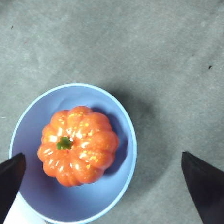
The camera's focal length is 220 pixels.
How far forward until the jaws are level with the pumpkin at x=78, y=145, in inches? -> Something like 3.0 inches.
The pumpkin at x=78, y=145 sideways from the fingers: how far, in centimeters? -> For the pumpkin at x=78, y=145: 2.5 centimeters to the left.
